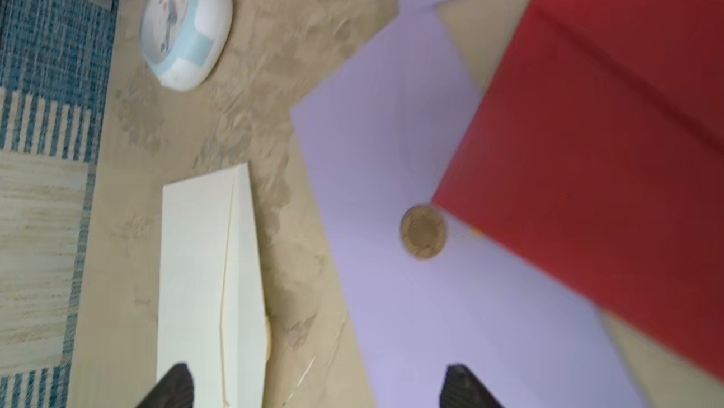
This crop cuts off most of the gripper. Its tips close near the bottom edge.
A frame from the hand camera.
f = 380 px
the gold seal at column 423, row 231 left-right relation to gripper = right
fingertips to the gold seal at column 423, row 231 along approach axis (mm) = 96
